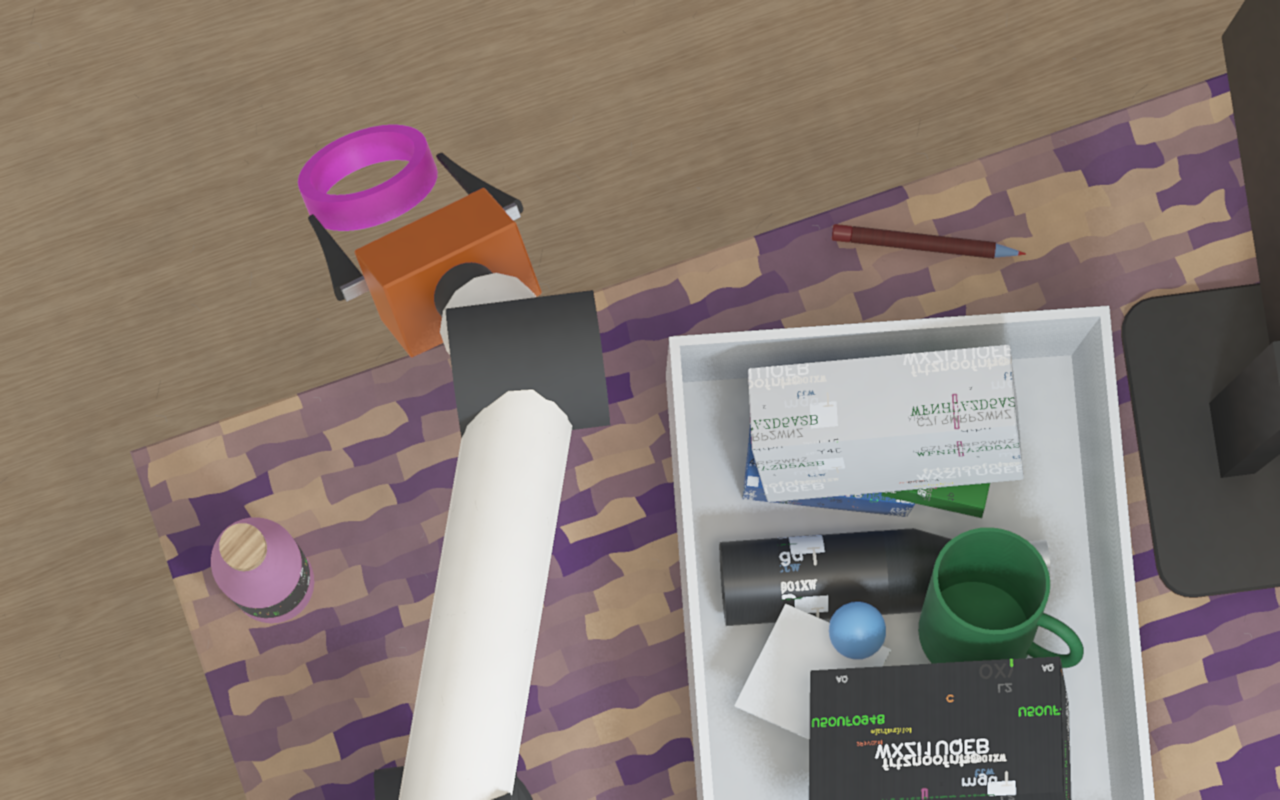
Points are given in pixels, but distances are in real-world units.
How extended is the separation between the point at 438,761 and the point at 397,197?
487 mm

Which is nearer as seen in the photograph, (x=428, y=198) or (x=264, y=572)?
(x=264, y=572)

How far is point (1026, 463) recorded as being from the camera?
9.110 ft

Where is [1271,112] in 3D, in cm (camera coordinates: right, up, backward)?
(41.8, 19.0, -255.2)

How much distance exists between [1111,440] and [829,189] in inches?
44.23

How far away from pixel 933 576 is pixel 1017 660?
8.3 cm

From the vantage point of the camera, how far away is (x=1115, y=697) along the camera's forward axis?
2.683m

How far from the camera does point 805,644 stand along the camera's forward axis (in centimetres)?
269.2

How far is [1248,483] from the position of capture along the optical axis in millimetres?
2769

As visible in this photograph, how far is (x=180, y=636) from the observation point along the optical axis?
363.5 centimetres

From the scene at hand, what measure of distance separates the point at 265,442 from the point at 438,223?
1.043ft

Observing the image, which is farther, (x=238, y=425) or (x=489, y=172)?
(x=489, y=172)

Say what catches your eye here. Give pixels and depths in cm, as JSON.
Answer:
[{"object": "marker", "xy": [921, 242], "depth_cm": 279.1}, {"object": "ball", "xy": [857, 630], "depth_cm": 264.9}]

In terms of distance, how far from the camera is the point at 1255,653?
276.1 centimetres

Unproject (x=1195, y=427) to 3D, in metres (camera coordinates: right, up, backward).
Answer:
(0.400, -0.020, -2.774)

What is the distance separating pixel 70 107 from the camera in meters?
3.710

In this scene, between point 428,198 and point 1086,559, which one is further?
point 428,198

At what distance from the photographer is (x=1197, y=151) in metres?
2.815
